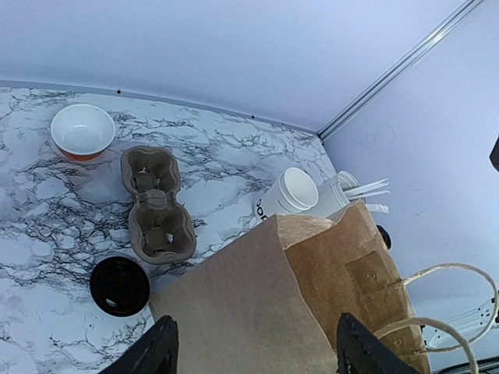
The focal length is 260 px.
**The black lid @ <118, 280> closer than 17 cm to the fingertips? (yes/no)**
no

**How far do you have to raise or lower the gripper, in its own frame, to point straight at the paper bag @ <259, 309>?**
5 cm down

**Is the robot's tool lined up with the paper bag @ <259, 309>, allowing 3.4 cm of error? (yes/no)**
no

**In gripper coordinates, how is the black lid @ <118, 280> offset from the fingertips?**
20 cm to the left, 17 cm down, 19 cm forward

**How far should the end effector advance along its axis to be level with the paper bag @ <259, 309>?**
5 cm

